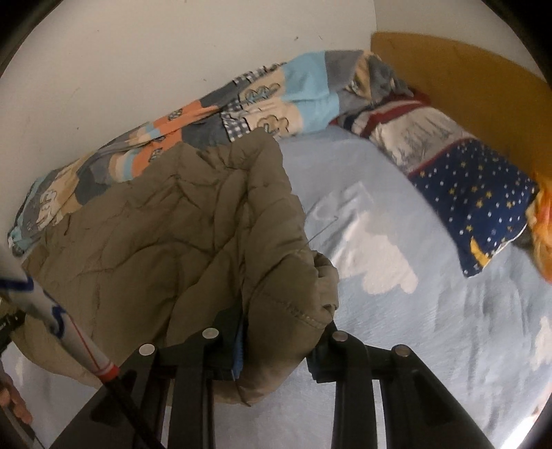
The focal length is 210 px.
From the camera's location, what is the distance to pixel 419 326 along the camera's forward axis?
0.189 metres

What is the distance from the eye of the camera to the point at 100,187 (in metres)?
0.496

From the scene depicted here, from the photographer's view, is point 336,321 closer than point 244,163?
No

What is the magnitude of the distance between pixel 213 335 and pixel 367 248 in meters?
0.252

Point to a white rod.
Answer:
[69,325]

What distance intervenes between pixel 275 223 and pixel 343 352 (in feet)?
0.254

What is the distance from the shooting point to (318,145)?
502mm

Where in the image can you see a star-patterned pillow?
(475, 193)

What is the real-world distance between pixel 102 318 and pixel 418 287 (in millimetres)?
355

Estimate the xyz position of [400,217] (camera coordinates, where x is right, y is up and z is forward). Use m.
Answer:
(0.213, 0.036, 0.309)

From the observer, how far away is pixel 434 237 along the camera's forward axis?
0.273m

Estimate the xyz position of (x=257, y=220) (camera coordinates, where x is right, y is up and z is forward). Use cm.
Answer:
(-0.9, 1.1, 12.7)

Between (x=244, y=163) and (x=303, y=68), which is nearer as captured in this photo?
(x=244, y=163)

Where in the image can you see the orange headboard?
[465, 86]

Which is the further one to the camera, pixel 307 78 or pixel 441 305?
pixel 307 78

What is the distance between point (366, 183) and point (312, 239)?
183mm

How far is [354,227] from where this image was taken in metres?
0.299

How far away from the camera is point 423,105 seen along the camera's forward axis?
0.432 meters

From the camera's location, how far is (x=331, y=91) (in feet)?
1.414

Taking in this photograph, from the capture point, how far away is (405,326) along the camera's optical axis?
194 millimetres
